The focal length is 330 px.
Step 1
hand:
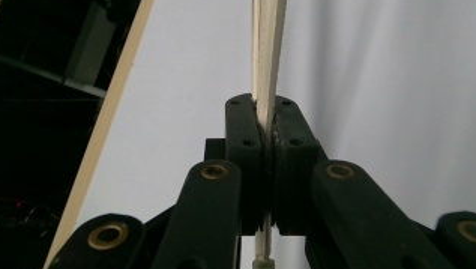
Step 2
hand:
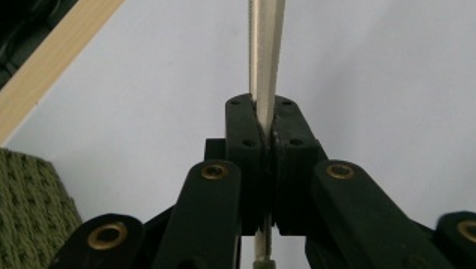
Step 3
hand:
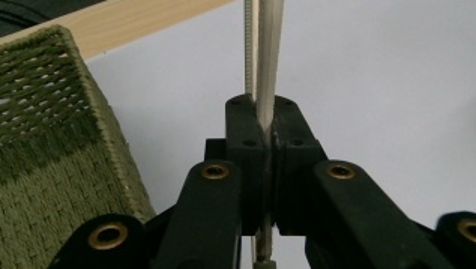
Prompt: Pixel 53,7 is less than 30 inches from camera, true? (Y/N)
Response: N

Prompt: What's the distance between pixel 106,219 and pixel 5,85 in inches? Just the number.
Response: 10.3

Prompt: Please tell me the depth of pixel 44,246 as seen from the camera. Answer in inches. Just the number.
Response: 11.2

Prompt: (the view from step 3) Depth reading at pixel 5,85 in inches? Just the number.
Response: 10.3

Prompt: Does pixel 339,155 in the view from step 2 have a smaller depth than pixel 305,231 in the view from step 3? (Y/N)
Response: N

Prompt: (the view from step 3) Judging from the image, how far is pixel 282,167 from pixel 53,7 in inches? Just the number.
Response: 58.6

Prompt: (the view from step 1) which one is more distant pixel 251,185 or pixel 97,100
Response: pixel 97,100

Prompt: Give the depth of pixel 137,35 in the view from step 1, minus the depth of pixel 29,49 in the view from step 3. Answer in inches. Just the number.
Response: 7.9

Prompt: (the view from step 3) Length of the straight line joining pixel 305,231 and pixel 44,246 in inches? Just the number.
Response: 11.1

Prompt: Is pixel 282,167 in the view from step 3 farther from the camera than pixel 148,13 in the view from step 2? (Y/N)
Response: N

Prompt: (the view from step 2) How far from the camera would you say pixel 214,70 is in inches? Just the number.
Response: 10.6

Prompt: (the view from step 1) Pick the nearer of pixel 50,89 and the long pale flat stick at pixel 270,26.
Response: long pale flat stick at pixel 270,26

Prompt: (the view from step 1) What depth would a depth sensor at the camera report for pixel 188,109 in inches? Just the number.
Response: 11.3

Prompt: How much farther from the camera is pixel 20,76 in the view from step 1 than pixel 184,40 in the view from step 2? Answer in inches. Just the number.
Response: 43.0

